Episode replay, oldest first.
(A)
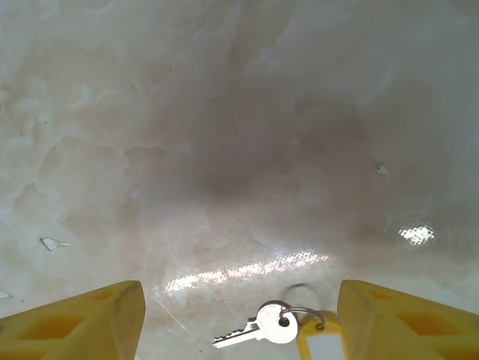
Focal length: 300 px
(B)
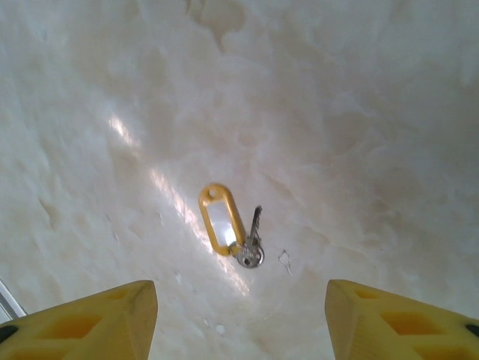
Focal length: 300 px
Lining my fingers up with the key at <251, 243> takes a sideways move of 0.7 centimetres to the right.
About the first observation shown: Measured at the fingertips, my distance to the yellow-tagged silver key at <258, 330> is 4.8 centimetres.
